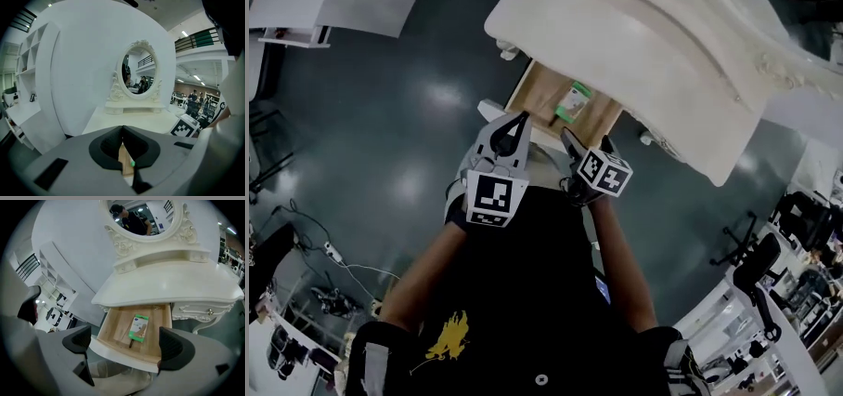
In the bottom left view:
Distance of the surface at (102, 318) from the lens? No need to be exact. That's 157 centimetres.
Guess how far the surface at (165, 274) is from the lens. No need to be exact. 26 centimetres.
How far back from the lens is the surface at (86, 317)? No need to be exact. Estimated at 115 centimetres.
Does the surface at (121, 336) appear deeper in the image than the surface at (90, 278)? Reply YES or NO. NO
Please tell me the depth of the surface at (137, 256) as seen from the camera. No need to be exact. 33 centimetres or so.
